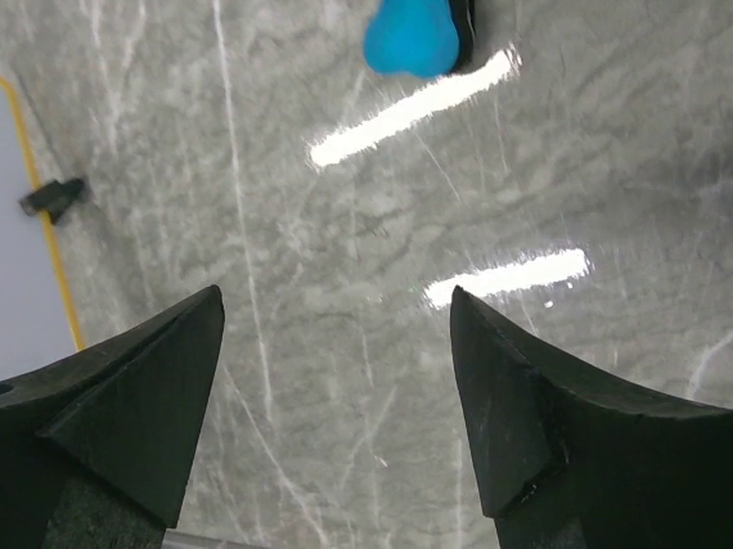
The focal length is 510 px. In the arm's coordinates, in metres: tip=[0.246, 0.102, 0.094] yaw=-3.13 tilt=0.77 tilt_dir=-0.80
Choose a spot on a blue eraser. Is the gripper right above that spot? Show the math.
Blue eraser: at (421, 31)
Going straight down, the gripper lands at: (453, 225)
Gap right in the picture ≈ -0.008 m
Gap up in the picture ≈ 0.076 m
Picture right, in the arm's axes = (cos(yaw), sin(yaw)) = (cos(-3.13), sin(-3.13)) = (-1.000, -0.012)
Picture up, in the arm's axes = (-sin(yaw), cos(yaw)) = (0.012, -1.000)
Move = gap right · picture right + gap up · picture up = -0.008 · (-1.000, -0.012) + 0.076 · (0.012, -1.000) = (0.009, -0.076) m
Target = tip + move = (0.246, 0.102) + (0.009, -0.076) = (0.255, 0.026) m
Length of the move = √(0.009² + (-0.076)²) = 0.077 m
Lined up (within 0.02 m)? 0.077 ≥ 0.02, so no
